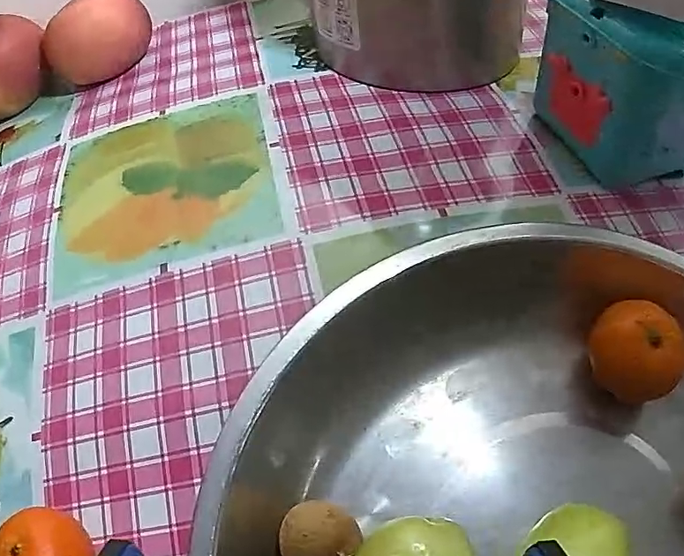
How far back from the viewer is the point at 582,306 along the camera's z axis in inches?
7.57

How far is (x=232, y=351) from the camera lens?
208 millimetres

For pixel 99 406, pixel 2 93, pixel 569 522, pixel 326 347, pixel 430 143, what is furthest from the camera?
pixel 2 93

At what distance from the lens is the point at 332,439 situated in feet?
0.58

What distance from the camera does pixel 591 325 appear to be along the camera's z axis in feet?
0.63

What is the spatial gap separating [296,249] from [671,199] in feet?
0.62

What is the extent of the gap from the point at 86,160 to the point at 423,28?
7.70 inches

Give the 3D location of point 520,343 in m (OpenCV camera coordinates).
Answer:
(0.067, 0.023, 0.195)

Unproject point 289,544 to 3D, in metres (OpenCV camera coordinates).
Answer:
(-0.016, 0.078, 0.145)

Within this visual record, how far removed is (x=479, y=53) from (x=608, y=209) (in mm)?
111

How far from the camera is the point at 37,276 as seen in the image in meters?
0.24

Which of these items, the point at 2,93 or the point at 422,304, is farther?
the point at 2,93

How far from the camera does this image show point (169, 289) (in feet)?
0.75

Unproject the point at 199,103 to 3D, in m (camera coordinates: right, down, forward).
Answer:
(-0.082, -0.106, 0.302)

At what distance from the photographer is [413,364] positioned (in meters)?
0.19

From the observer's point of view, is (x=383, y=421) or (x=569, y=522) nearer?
(x=569, y=522)

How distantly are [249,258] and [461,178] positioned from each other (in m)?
0.10

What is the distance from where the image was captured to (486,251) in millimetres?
186

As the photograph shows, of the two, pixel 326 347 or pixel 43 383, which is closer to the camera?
pixel 326 347

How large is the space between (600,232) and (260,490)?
0.492 ft

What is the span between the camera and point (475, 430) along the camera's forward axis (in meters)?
0.18

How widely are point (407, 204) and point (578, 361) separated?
10.0 centimetres

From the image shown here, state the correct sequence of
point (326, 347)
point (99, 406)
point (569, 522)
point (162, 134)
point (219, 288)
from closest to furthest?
1. point (569, 522)
2. point (326, 347)
3. point (99, 406)
4. point (219, 288)
5. point (162, 134)
